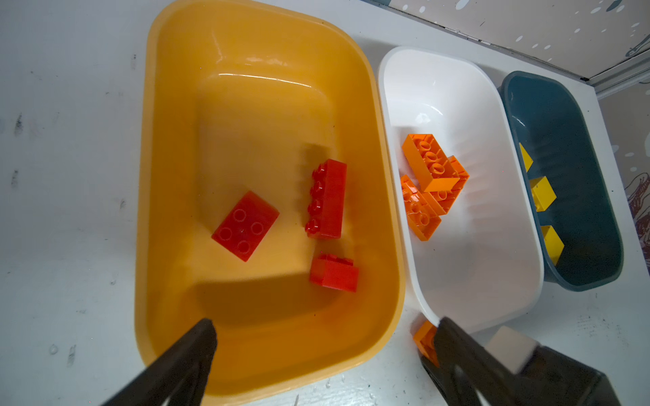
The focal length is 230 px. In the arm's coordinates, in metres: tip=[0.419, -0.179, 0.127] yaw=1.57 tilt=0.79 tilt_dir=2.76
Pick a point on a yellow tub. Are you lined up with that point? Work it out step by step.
Yellow tub: pixel (168, 175)
Going straight down, the gripper lands at: (276, 294)
Gap right in the picture ≈ -0.080 m
Gap up in the picture ≈ 0.077 m
Picture right, in the arm's axes = (cos(yaw), sin(yaw)) = (cos(1.57), sin(1.57)) = (0.001, 1.000)
Picture up, in the arm's axes = (-sin(yaw), cos(yaw)) = (-1.000, 0.001)
Move = gap right * picture right + gap up * picture up = -0.080 * (0.001, 1.000) + 0.077 * (-1.000, 0.001) = (-0.077, -0.080) m
New position = tip + move = (0.419, -0.179) + (-0.077, -0.080) = (0.342, -0.259) m
Length of the move = sqrt((-0.077)^2 + (-0.080)^2) = 0.111 m
Lined up (within 0.02 m)? 0.111 >= 0.02, so no
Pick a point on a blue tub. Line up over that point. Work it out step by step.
Blue tub: pixel (580, 175)
Going straight down, the gripper lands at: (276, 294)
Gap right in the picture ≈ 0.401 m
Gap up in the picture ≈ 0.130 m
Picture right, in the arm's axes = (cos(yaw), sin(yaw)) = (cos(1.57), sin(1.57)) = (0.001, 1.000)
Picture up, in the arm's axes = (-sin(yaw), cos(yaw)) = (-1.000, 0.001)
Move = gap right * picture right + gap up * picture up = 0.401 * (0.001, 1.000) + 0.130 * (-1.000, 0.001) = (-0.130, 0.401) m
New position = tip + move = (0.419, -0.179) + (-0.130, 0.401) = (0.289, 0.222) m
Length of the move = sqrt((-0.130)^2 + 0.401^2) = 0.422 m
Lined up before moving (within 0.02 m)? 0.422 >= 0.02, so no
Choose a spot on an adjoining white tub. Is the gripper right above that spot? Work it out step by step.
Adjoining white tub: pixel (493, 245)
Going straight down, the gripper lands at: (276, 294)
Gap right in the picture ≈ 0.240 m
Gap up in the picture ≈ 0.040 m
Picture right, in the arm's axes = (cos(yaw), sin(yaw)) = (cos(1.57), sin(1.57)) = (0.001, 1.000)
Picture up, in the arm's axes = (-sin(yaw), cos(yaw)) = (-1.000, 0.001)
Move = gap right * picture right + gap up * picture up = 0.240 * (0.001, 1.000) + 0.040 * (-1.000, 0.001) = (-0.040, 0.240) m
New position = tip + move = (0.419, -0.179) + (-0.040, 0.240) = (0.379, 0.061) m
Length of the move = sqrt((-0.040)^2 + 0.240^2) = 0.243 m
Lined up (within 0.02 m)? 0.243 >= 0.02, so no
